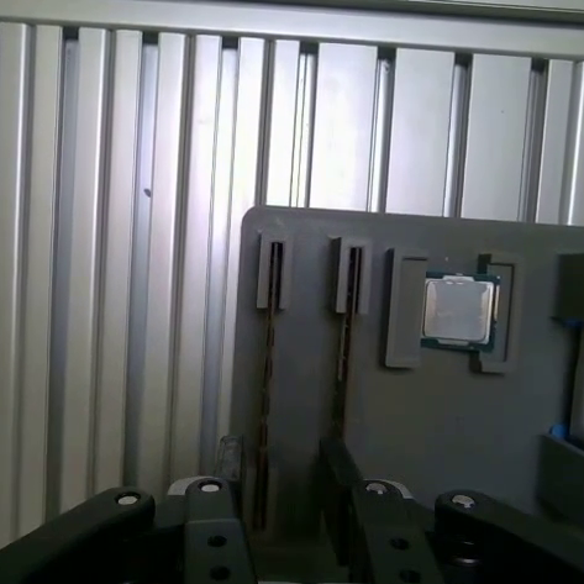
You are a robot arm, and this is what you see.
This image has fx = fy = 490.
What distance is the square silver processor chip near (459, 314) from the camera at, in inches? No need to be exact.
Depth: 9 in.

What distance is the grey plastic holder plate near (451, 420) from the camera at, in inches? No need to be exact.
Depth: 10 in.

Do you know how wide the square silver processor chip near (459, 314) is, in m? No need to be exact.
It measures about 0.03 m.

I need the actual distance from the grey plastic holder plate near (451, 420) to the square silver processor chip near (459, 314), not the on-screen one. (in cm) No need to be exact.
It's about 6 cm.

